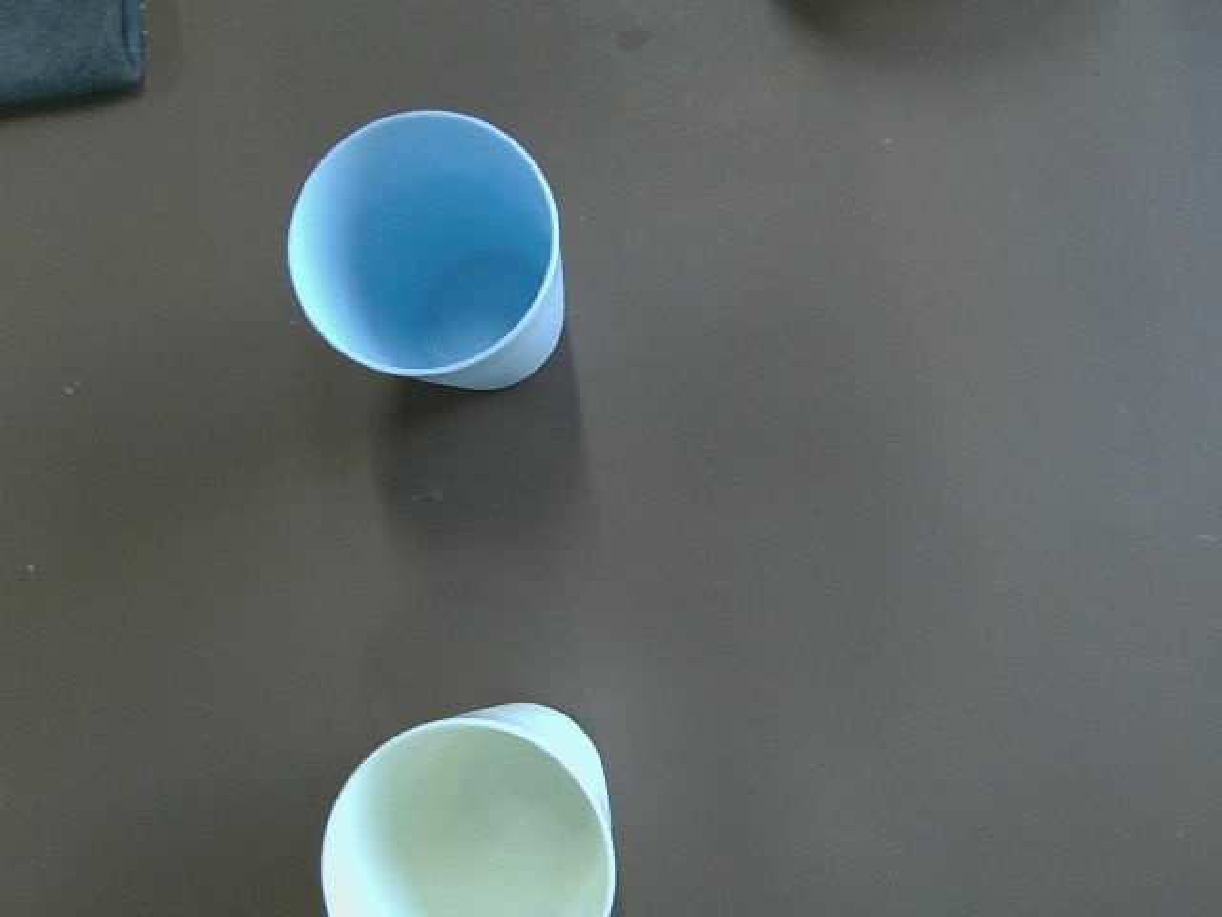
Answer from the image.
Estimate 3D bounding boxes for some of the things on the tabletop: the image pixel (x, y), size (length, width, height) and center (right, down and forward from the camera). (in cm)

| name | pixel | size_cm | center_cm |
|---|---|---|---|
| blue plastic cup | [424, 245] | [7.8, 7.2, 8.3] | [-4.8, -5.8, 28.7] |

